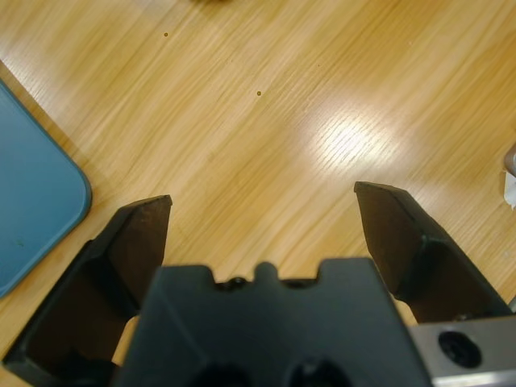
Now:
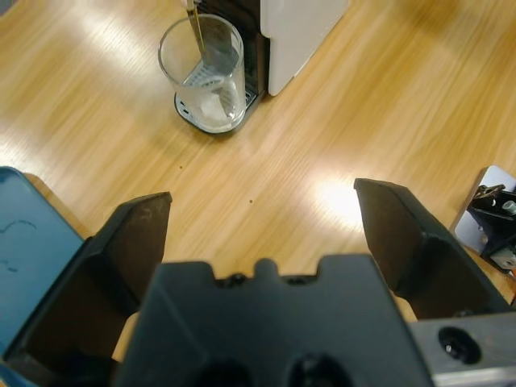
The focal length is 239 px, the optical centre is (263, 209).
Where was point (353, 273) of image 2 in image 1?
on the gripper
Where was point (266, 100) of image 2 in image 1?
out of view
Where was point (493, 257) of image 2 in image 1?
out of view
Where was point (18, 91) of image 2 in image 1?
out of view
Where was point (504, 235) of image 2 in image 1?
out of view
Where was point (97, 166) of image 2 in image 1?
[55, 28]
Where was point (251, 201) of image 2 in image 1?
[259, 92]
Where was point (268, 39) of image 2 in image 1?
out of view
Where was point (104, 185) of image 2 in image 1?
[64, 55]
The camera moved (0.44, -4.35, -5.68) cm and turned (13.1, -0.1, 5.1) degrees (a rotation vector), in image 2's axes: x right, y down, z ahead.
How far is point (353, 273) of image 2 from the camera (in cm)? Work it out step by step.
In image 1: it moves with the camera, so can't triangulate
Estimated depth ≈ 5.3 cm
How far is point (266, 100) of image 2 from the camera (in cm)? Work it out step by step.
In image 1: out of view, so can't triangulate
Estimated depth ≈ 31.1 cm
